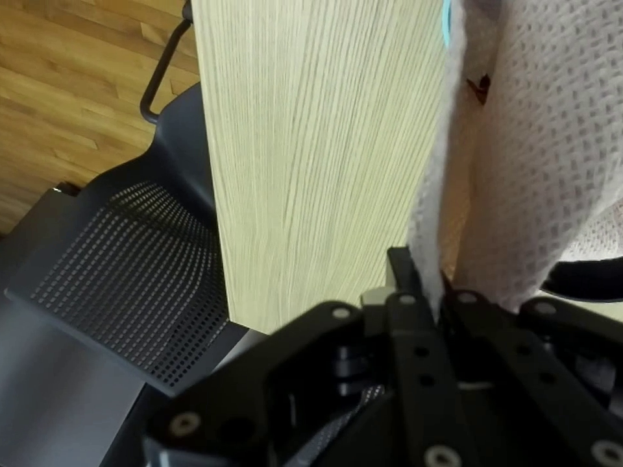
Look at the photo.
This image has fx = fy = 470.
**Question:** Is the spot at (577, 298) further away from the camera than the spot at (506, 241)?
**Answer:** Yes.

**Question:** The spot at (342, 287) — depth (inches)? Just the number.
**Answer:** 26.5

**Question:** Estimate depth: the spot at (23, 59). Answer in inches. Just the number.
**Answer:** 65.0

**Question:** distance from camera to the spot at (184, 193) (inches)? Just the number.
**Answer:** 42.4

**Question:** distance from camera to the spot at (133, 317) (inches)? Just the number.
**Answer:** 37.4

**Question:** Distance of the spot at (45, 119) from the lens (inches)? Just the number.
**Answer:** 74.5

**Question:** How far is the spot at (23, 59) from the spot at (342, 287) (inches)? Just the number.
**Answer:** 62.0

